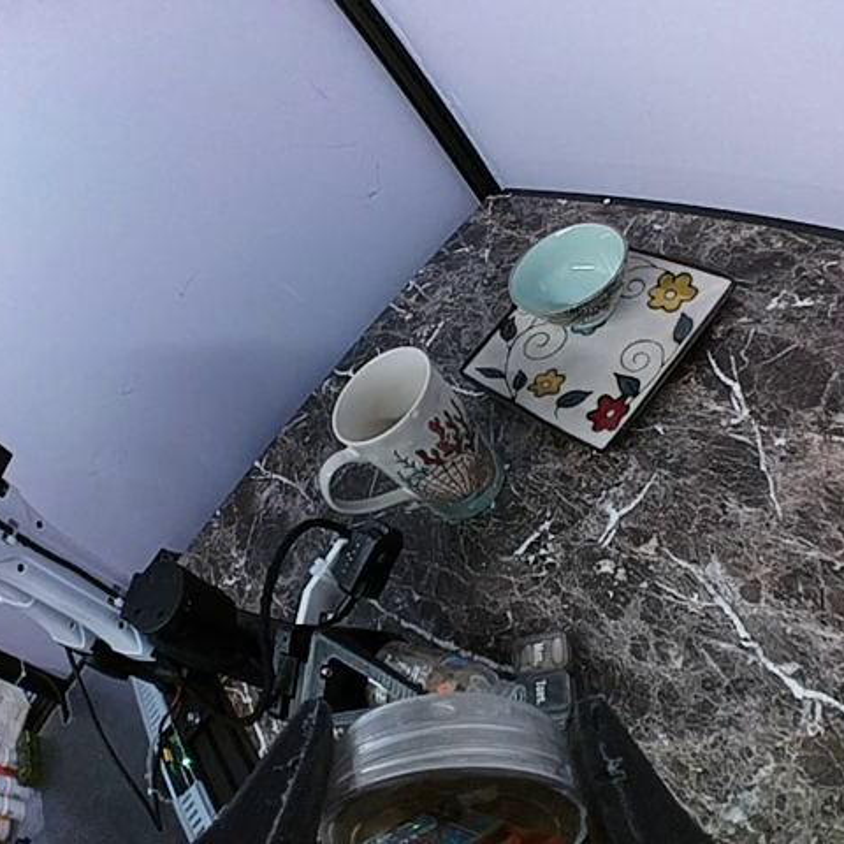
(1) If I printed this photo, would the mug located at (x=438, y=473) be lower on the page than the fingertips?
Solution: No.
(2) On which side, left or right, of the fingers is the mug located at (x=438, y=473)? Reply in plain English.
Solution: Relative to the gripper, the mug located at (x=438, y=473) is on the left.
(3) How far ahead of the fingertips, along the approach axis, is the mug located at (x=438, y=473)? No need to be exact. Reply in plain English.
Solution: Ignoring sideways offset, the mug located at (x=438, y=473) is ahead of the fingertips along the approach axis by 13 in.
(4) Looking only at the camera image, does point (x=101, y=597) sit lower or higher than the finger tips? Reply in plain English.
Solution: In the camera image, point (x=101, y=597) appears higher than the finger tips.
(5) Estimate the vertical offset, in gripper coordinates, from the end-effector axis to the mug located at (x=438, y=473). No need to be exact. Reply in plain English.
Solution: The TCP, moving up or down in gripper coordinates to center on the mug located at (x=438, y=473), needs to go 6 in down.
